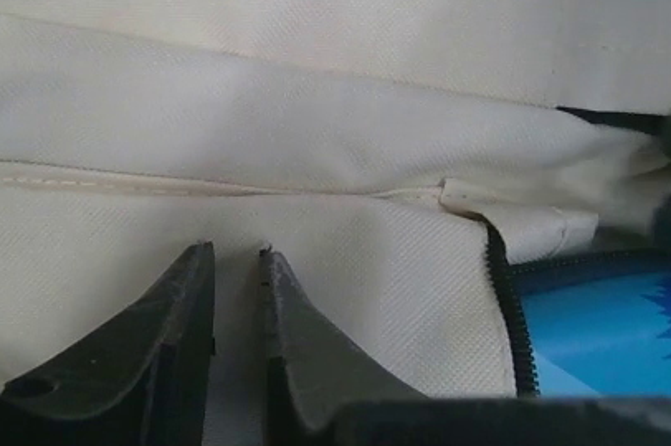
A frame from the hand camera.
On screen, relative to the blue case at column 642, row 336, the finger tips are higher.
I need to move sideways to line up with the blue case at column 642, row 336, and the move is 93 mm to the right.
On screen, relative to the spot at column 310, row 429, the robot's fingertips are higher.
